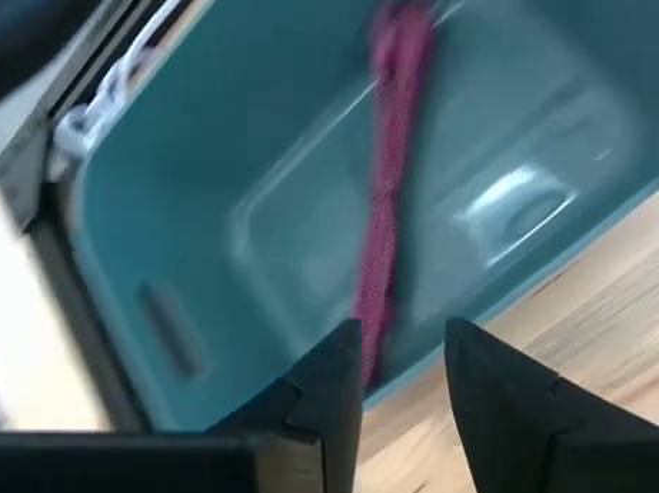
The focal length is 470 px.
Q1. In the wrist image, what vertical offset does the teal bin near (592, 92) have from the end effector's pointing axis, in centimetres?
A1. Target offset 5.6 cm up.

Q2. How far forward must the end effector still travel before its fingertips draw even with the teal bin, in centimetres?
A2. Around 9.8 cm to go.

Q3. Which side of the fingers is the teal bin on, and how far over, in centimetres?
A3. From here, 8.0 cm to the right.

